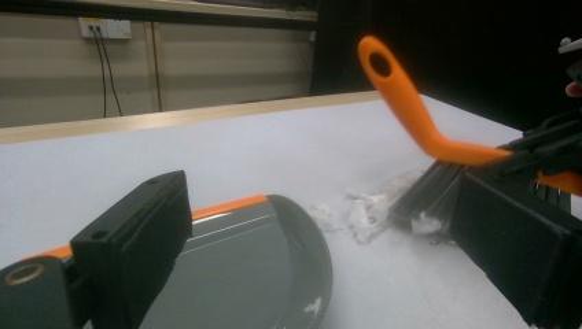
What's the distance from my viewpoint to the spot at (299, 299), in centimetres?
About 19.4 centimetres.

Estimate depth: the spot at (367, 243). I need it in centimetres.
24.5 centimetres or so.

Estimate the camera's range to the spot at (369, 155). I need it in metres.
Depth: 0.384 metres.

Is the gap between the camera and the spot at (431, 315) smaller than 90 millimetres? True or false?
false

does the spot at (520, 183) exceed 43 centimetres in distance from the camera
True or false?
false

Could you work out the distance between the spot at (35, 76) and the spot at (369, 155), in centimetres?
Close to 133.2 centimetres.

